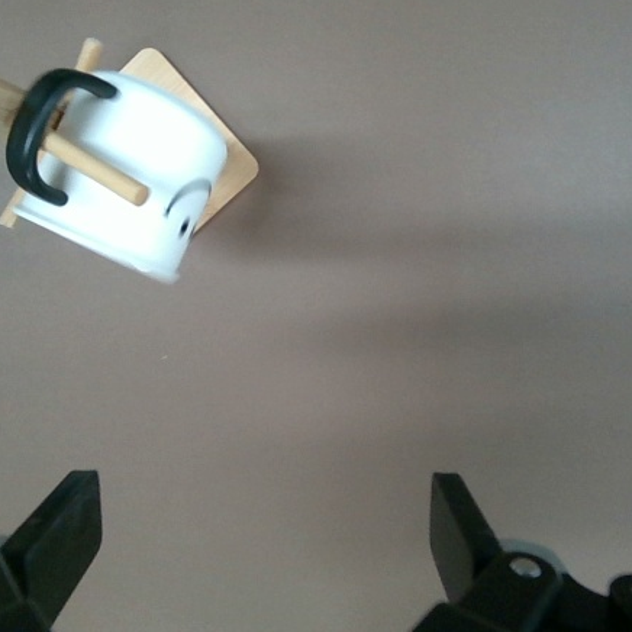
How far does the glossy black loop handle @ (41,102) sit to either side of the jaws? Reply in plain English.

The left/right gap between the gripper fingers and the glossy black loop handle @ (41,102) measures 10.6 cm left.

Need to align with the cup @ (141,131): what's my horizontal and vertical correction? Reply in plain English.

Getting the TCP in line with the cup @ (141,131) takes 6.8 cm left and 13.0 cm up.

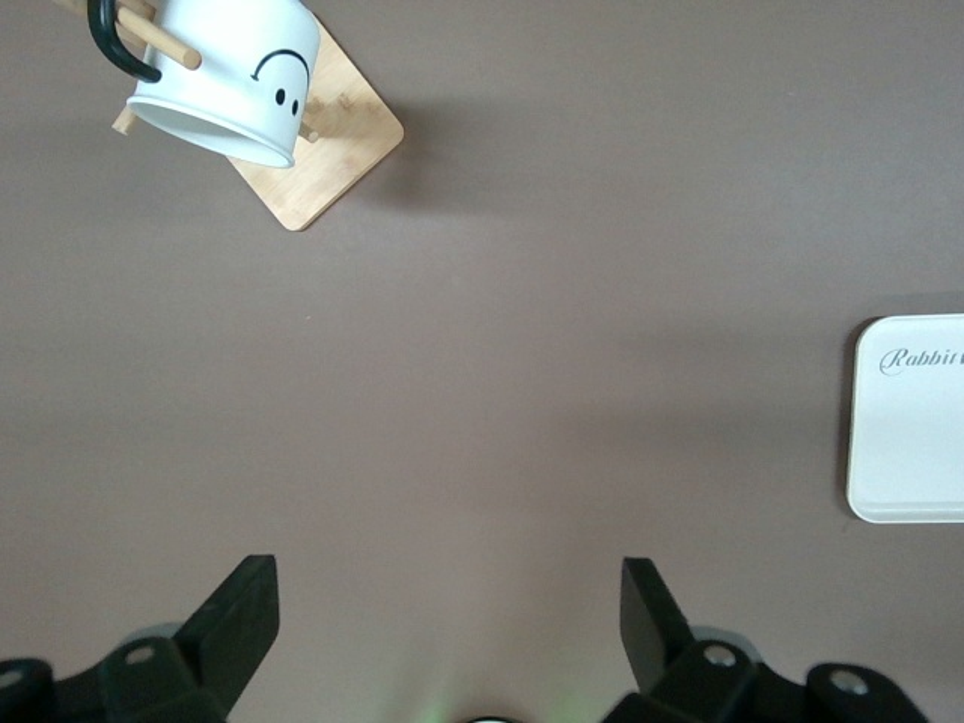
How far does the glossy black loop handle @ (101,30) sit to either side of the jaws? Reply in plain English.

The left/right gap between the gripper fingers and the glossy black loop handle @ (101,30) measures 18.2 cm left.

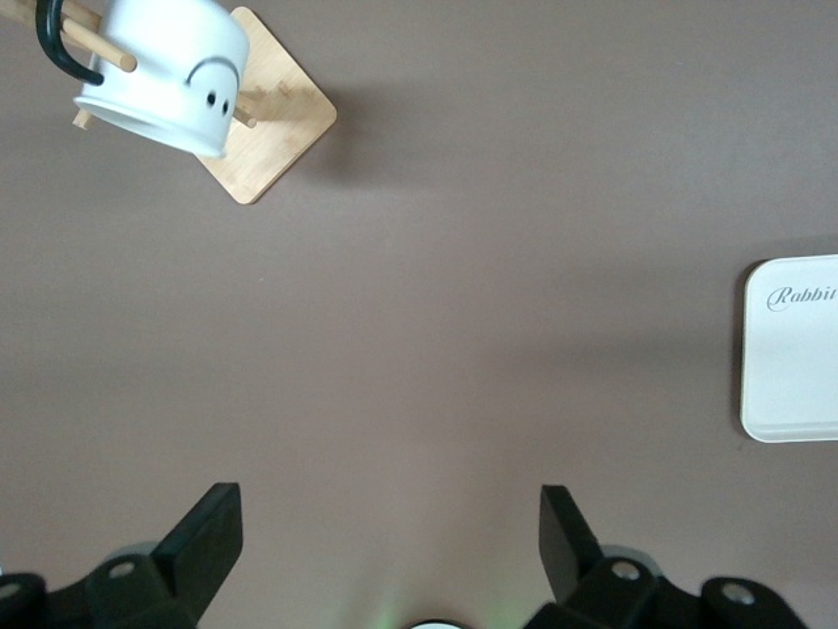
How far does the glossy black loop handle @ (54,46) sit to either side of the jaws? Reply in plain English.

The left/right gap between the gripper fingers and the glossy black loop handle @ (54,46) measures 19.9 cm left.

